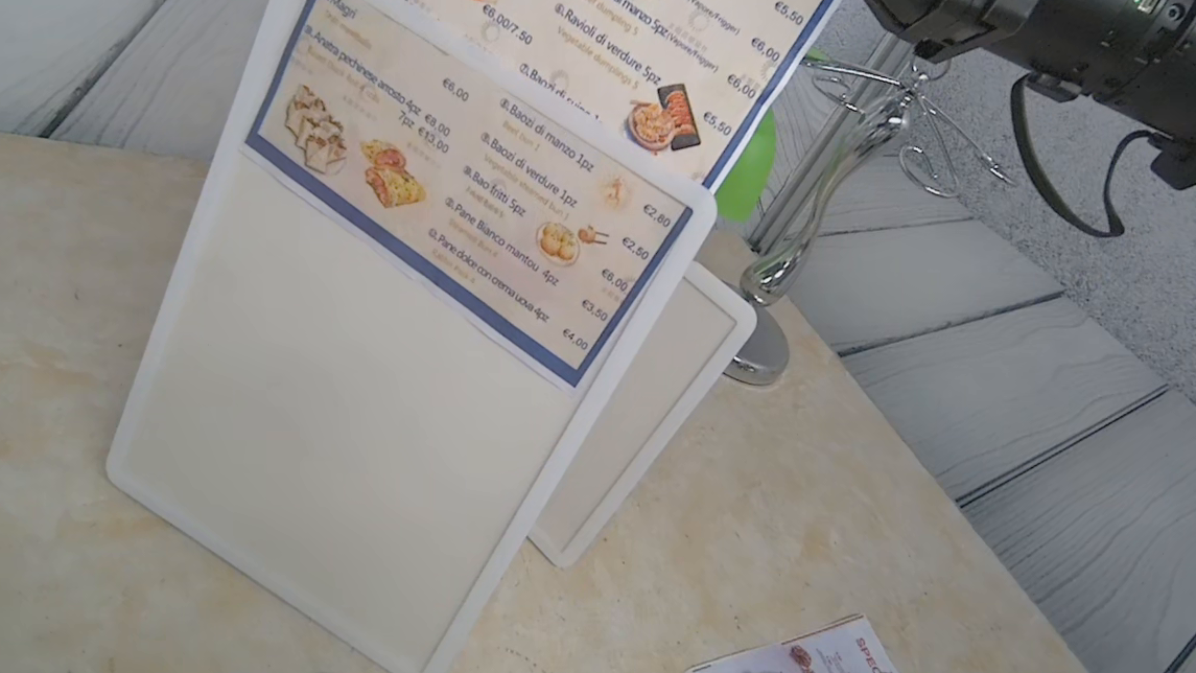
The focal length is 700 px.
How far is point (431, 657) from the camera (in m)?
0.382
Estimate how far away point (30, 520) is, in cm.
35.9
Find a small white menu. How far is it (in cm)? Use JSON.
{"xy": [838, 671], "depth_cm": 53.0}
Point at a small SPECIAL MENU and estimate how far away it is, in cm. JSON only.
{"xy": [475, 188], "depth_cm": 32.0}
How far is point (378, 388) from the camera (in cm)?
35.1
